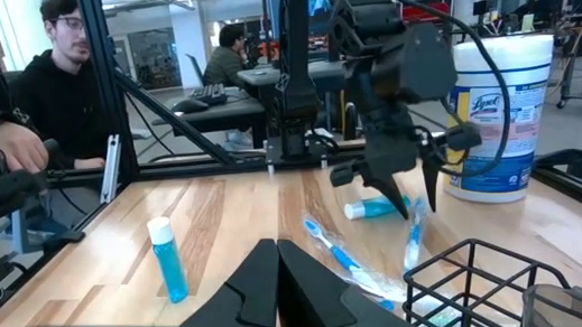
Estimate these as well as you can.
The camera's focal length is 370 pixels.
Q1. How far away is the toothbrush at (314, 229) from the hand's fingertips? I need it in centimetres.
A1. 38.9

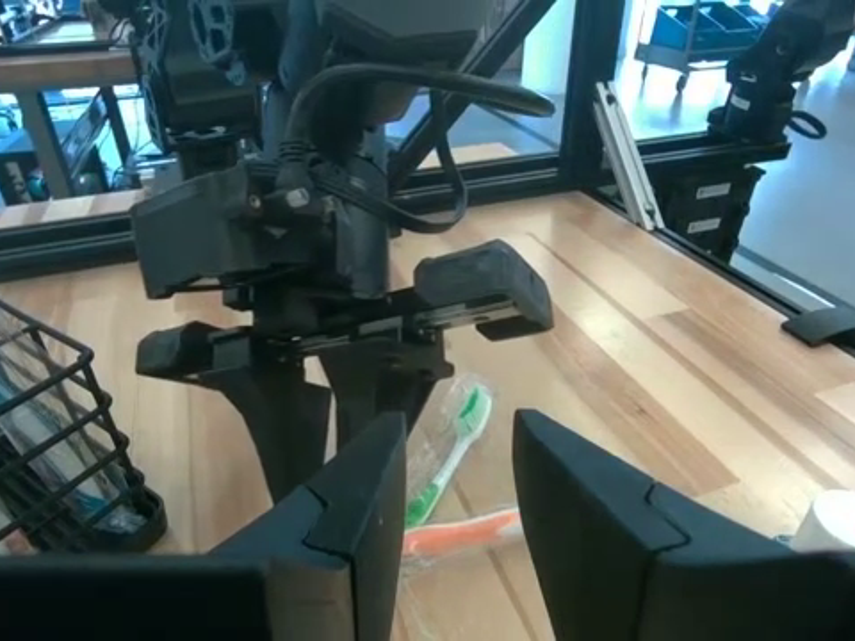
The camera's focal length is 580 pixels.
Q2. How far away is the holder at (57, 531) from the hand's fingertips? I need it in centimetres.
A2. 20.0

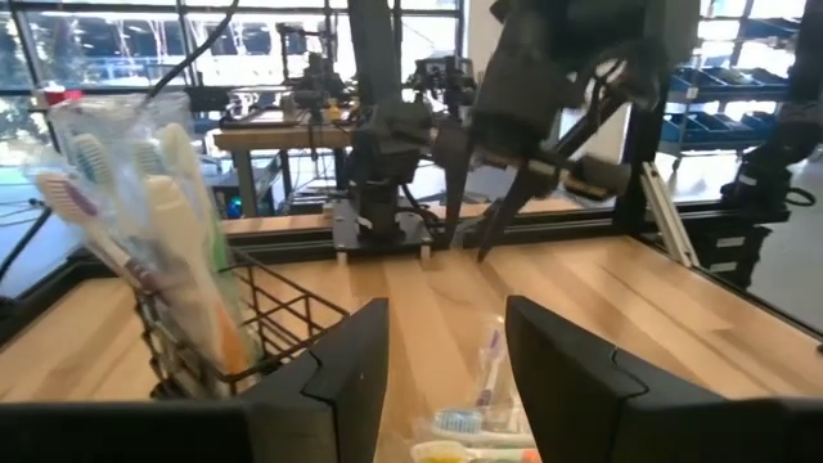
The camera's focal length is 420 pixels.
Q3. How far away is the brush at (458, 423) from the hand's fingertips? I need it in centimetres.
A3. 18.2

